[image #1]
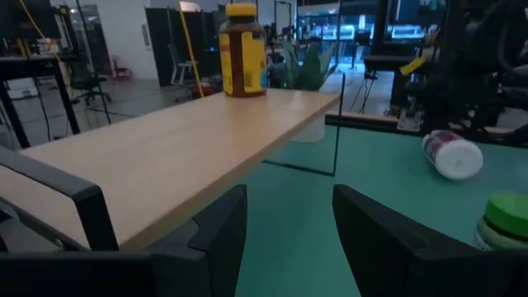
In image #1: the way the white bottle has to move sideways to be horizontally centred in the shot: left.
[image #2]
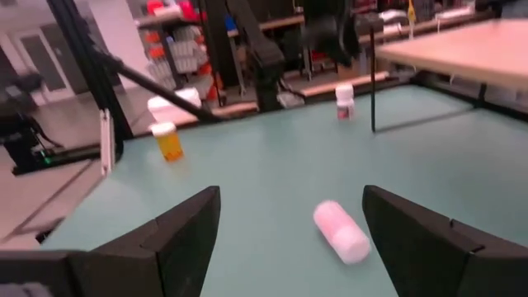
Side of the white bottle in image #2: right.
